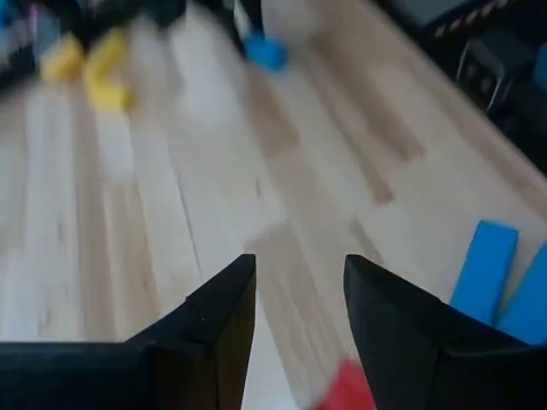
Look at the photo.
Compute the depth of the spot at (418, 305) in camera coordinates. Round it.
~0.07 m.

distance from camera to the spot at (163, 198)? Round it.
~0.38 m.

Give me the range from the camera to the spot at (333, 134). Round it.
~0.35 m.

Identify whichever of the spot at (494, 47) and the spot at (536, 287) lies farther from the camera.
The spot at (494, 47).

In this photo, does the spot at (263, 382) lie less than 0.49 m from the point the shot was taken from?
Yep.

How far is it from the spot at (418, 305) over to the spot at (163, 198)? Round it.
~0.34 m.

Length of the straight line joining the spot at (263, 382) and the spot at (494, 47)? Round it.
~0.30 m.

